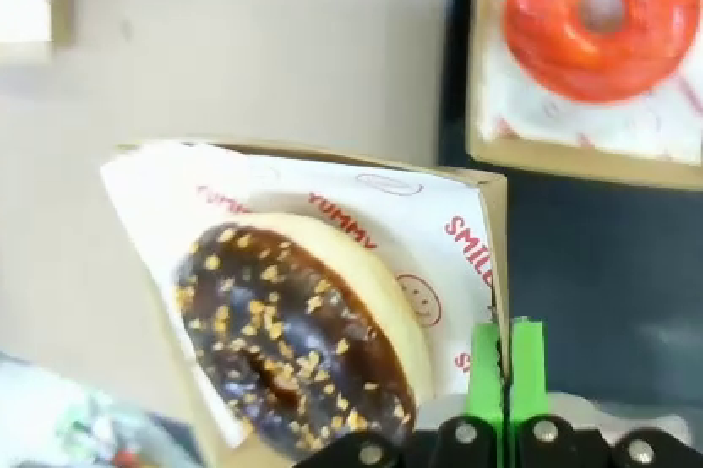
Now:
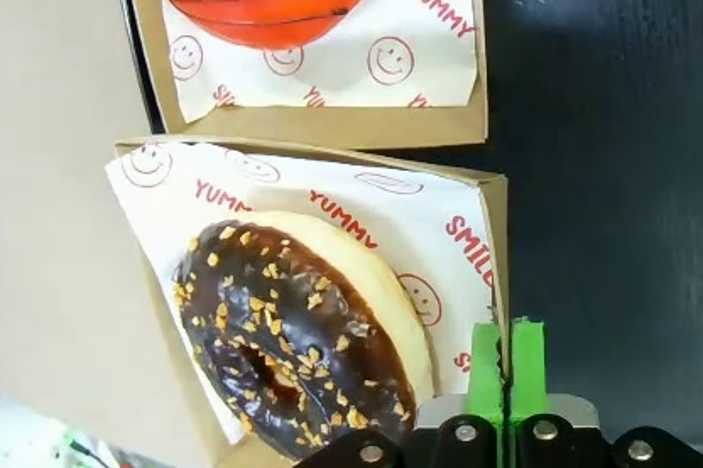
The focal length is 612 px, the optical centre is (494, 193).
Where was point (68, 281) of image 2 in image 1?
hidden
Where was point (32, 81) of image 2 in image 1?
[251, 70]
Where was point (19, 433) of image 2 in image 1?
[23, 408]
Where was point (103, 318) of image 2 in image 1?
hidden
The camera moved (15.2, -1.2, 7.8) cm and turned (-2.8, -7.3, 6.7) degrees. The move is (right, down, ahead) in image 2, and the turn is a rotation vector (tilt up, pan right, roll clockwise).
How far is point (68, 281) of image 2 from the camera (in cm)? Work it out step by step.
In image 1: hidden, so can't triangulate
Depth by eye ≈ 34.4 cm
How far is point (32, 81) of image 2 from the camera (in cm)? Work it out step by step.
In image 1: (251, 70)
Lens distortion: too large to triangulate
Depth by eye ≈ 27.1 cm
